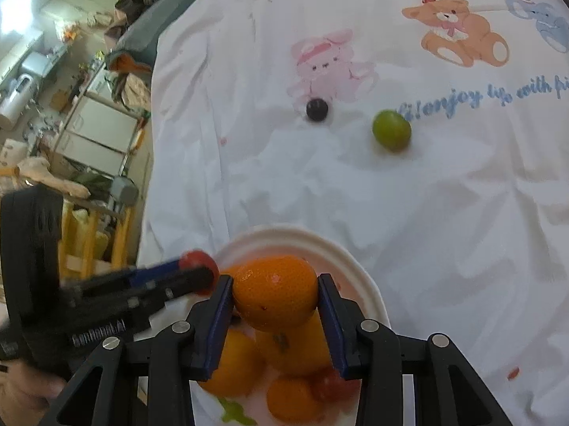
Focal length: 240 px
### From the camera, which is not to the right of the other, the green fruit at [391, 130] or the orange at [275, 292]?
the orange

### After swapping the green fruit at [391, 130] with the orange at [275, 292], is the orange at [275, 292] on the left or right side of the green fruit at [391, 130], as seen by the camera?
right

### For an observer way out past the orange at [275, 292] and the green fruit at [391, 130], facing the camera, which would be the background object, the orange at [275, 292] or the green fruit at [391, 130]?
the orange

